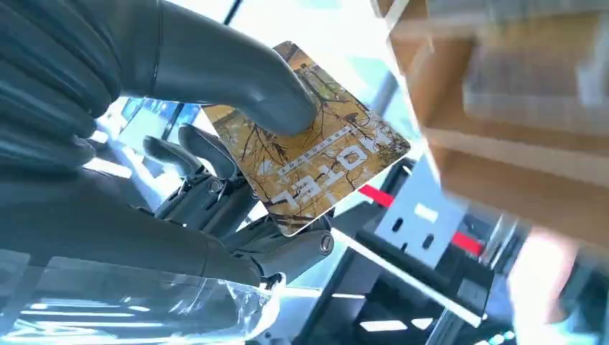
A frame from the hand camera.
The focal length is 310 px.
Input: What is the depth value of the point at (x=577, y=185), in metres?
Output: ~0.117 metres
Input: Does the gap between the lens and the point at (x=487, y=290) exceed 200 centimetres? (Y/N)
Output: N
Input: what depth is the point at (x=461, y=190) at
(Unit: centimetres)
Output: ~14.9 centimetres
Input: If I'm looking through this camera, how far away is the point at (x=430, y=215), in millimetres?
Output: ~931 millimetres
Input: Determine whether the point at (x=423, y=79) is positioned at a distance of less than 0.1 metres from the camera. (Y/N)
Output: N
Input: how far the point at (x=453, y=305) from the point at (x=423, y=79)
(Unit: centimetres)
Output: ~84.6 centimetres
